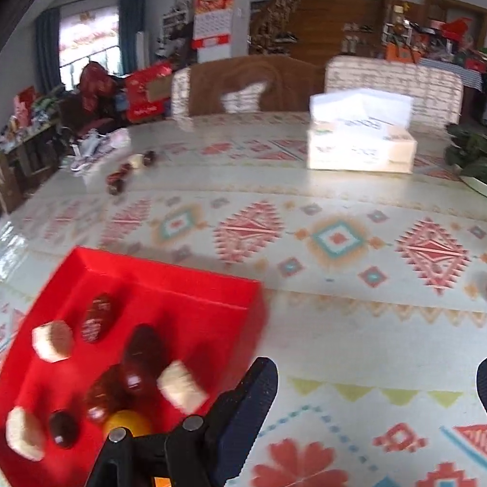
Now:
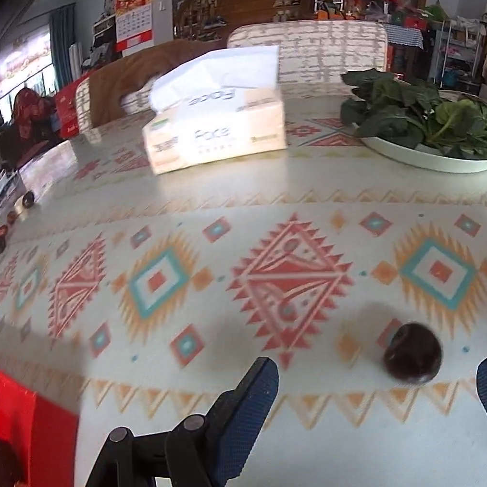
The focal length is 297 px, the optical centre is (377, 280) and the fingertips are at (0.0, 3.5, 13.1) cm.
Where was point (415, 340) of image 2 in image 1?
out of view
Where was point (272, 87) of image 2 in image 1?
[404, 127]
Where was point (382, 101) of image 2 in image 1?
[476, 152]
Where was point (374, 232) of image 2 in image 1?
[477, 236]
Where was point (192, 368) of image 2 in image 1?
[379, 289]
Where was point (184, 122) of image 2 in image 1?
[343, 136]
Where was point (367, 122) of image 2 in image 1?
[468, 167]
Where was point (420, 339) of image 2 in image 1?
out of view
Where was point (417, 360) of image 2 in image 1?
out of view
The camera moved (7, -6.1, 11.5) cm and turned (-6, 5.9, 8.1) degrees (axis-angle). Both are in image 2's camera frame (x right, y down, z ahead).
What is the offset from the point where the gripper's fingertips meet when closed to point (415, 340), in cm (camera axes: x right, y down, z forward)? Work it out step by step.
In image 1: out of view, so can't triangulate
Estimated depth: about 12.7 cm
Right of the camera = (x - centre x) * depth / focal length = (415 - 377) * 12.7 / 297 = 1.6 cm
Down from the camera = (y - centre y) * depth / focal length = (340 - 280) * 12.7 / 297 = 2.6 cm
From the fingertips = (right, down, depth) - fingertips = (1.6, 2.6, 12.7) - (0.0, 3.5, 13.1) = (1.6, -0.9, -0.4) cm
Between the fingers? yes
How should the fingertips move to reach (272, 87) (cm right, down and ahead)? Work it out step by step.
In image 1: (404, 127)
Lens distortion: too large to triangulate
Estimated depth: about 22.8 cm
Right of the camera: about -10.1 cm
Down from the camera: about -18.6 cm
From the fingertips = (right, down, depth) - fingertips = (-10.1, -18.6, 22.8) - (0.0, 3.5, 13.1) = (-10.1, -22.1, 9.7) cm
Between the fingers? no
